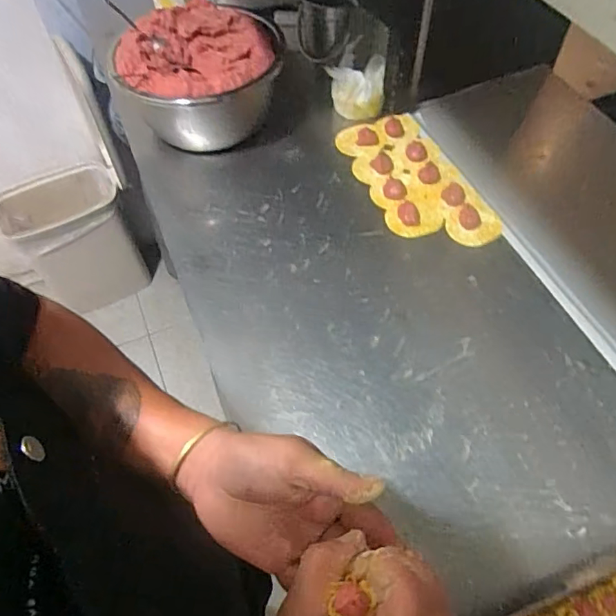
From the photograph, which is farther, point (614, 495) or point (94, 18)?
point (94, 18)

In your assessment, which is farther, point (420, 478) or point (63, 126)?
point (63, 126)

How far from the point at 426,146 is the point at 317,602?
0.770 metres

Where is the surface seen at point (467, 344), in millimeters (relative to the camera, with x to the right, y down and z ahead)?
(214, 52, 644)

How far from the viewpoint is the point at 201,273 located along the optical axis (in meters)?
0.718

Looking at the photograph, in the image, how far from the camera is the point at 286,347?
0.644 meters

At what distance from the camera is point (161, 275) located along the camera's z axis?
5.515 ft

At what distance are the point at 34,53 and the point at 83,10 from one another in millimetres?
185

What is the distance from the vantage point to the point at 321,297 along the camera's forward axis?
2.254 feet

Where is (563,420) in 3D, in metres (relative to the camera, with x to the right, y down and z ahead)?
(0.312, 0.141, 0.575)

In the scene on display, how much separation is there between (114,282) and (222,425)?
149.3cm

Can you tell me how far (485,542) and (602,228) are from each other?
2.675 feet

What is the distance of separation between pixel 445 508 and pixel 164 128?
728 mm

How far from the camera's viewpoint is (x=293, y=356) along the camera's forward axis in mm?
636

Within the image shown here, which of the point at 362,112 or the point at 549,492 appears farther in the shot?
the point at 362,112

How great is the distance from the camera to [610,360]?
0.624 metres

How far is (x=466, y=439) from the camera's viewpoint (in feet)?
1.859

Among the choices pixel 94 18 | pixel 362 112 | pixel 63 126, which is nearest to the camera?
pixel 362 112

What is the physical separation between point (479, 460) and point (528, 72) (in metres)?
0.808

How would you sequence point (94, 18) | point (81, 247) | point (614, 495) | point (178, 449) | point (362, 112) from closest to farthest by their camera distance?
1. point (178, 449)
2. point (614, 495)
3. point (362, 112)
4. point (94, 18)
5. point (81, 247)

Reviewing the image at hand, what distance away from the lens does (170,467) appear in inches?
13.23

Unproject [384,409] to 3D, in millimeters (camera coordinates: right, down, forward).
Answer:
(96, 130, 591)

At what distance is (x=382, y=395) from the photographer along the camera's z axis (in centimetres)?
60.2
